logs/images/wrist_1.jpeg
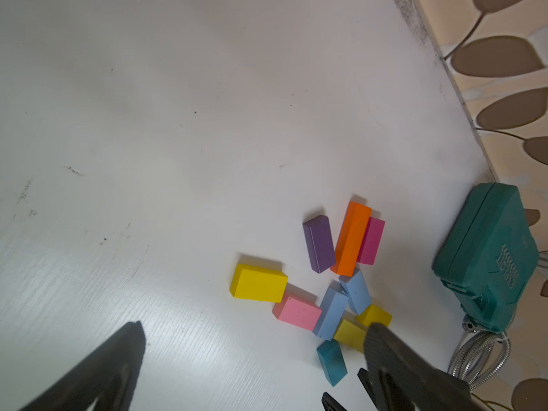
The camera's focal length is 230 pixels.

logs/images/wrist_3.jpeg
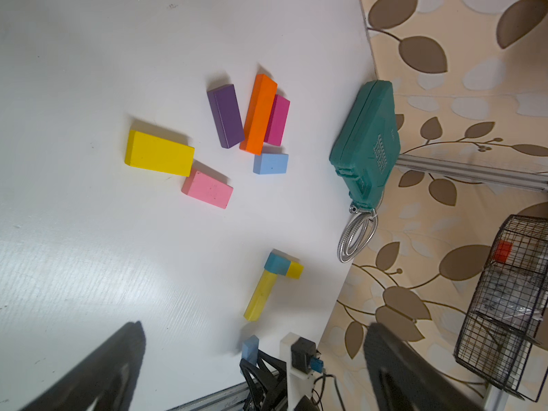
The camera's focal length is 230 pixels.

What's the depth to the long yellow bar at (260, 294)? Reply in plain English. From the viewpoint of this photo, the long yellow bar at (260, 294) is 0.410 m away.
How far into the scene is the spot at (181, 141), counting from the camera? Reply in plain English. In camera coordinates, the spot at (181, 141) has a depth of 0.235 m.
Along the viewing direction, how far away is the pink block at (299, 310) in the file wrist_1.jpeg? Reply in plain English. Looking through the camera, the pink block at (299, 310) in the file wrist_1.jpeg is about 0.278 m away.
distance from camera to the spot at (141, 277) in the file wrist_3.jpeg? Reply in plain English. The picture puts the spot at (141, 277) in the file wrist_3.jpeg at a depth of 0.242 m.
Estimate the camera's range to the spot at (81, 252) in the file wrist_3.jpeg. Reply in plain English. The spot at (81, 252) in the file wrist_3.jpeg appears at a camera distance of 0.192 m.
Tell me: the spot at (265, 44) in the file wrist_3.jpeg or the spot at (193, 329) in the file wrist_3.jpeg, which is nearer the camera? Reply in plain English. Weighing the spot at (265, 44) in the file wrist_3.jpeg against the spot at (193, 329) in the file wrist_3.jpeg for camera distance, the nearer is the spot at (265, 44) in the file wrist_3.jpeg.
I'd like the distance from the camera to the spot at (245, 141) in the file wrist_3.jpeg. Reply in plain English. The spot at (245, 141) in the file wrist_3.jpeg lies at roughly 0.289 m from the camera.
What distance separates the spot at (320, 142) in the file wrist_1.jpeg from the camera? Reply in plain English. From where the picture was taken, the spot at (320, 142) in the file wrist_1.jpeg is about 0.271 m away.
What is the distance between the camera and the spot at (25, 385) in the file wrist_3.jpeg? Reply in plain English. The camera is separated from the spot at (25, 385) in the file wrist_3.jpeg by 0.188 m.
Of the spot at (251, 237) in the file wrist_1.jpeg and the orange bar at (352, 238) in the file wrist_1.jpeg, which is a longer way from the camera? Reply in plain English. From the camera's viewpoint, the farther of the spot at (251, 237) in the file wrist_1.jpeg and the orange bar at (352, 238) in the file wrist_1.jpeg is the orange bar at (352, 238) in the file wrist_1.jpeg.
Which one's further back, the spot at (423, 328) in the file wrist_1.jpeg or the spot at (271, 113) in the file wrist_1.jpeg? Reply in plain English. From the camera's viewpoint, the farther of the spot at (423, 328) in the file wrist_1.jpeg and the spot at (271, 113) in the file wrist_1.jpeg is the spot at (423, 328) in the file wrist_1.jpeg.
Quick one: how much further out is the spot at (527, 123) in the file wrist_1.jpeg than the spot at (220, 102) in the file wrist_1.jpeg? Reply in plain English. The distance from the camera to the spot at (527, 123) in the file wrist_1.jpeg exceeds that to the spot at (220, 102) in the file wrist_1.jpeg by 0.202 m.
